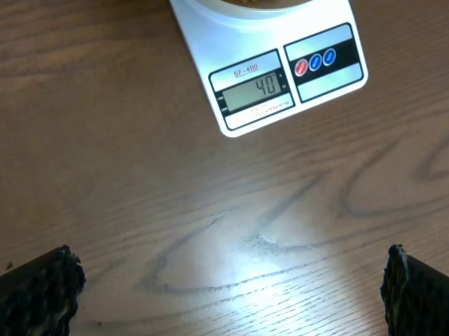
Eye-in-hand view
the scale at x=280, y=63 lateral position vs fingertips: 40 mm to the right.
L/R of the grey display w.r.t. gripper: Right.
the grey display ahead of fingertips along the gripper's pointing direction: 219 mm.
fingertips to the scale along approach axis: 228 mm.
